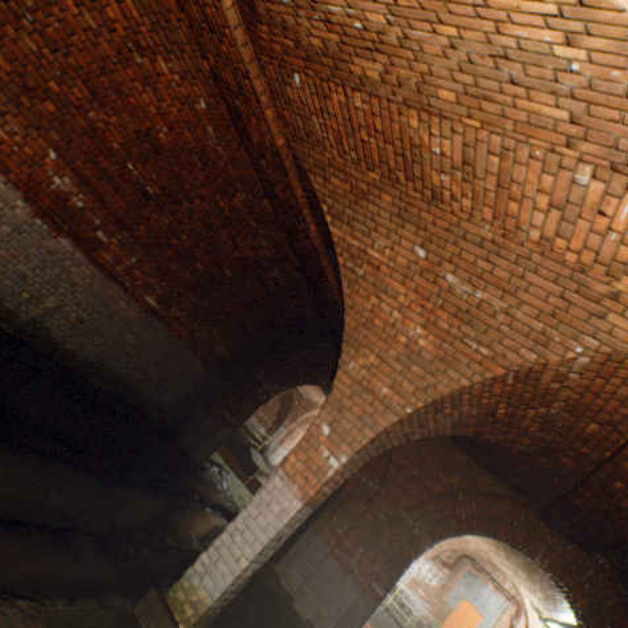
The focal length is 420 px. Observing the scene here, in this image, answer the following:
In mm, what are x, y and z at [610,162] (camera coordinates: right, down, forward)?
(1568, -801, 2223)

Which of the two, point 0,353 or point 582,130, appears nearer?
point 582,130

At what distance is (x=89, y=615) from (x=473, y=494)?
267 inches

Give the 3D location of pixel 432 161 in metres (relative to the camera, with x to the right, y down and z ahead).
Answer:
(0.91, -1.17, 3.23)

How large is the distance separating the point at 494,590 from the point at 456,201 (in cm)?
2188

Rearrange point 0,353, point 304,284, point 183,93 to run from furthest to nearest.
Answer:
1. point 304,284
2. point 0,353
3. point 183,93

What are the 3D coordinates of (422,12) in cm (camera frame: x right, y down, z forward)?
(53, -147, 205)

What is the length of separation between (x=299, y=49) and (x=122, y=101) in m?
3.16

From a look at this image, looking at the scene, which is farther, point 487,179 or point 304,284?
point 304,284

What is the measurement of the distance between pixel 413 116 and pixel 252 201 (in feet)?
12.9

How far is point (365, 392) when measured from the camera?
4.58 meters

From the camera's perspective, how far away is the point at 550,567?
7420mm

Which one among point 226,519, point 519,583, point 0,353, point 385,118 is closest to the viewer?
point 385,118

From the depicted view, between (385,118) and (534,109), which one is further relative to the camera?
(385,118)

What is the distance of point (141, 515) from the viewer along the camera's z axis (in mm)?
7136

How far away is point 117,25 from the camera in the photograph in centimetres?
466

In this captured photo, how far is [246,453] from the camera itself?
23.4 metres

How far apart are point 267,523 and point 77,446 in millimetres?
4170

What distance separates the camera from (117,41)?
15.8 feet

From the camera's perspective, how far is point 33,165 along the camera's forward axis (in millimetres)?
5535

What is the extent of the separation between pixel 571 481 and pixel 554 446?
43.5 inches

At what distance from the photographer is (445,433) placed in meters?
5.14

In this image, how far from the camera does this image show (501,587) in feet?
63.0
